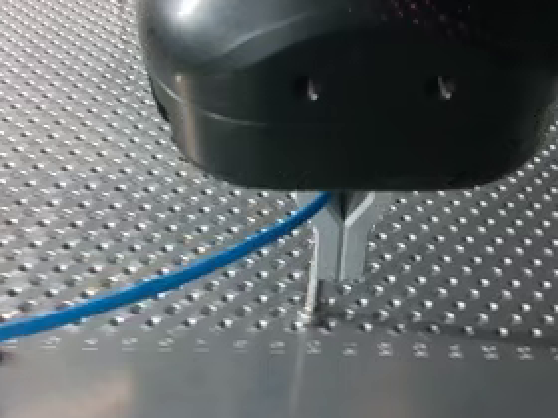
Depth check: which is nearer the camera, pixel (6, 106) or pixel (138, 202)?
Pixel (138, 202).
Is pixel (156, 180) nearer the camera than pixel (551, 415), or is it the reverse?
Pixel (551, 415).
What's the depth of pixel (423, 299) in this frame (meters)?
0.362 m.
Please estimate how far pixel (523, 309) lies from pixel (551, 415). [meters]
0.075 m.
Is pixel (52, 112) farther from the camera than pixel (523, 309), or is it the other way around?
Pixel (52, 112).
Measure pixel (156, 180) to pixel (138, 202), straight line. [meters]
0.027 m.
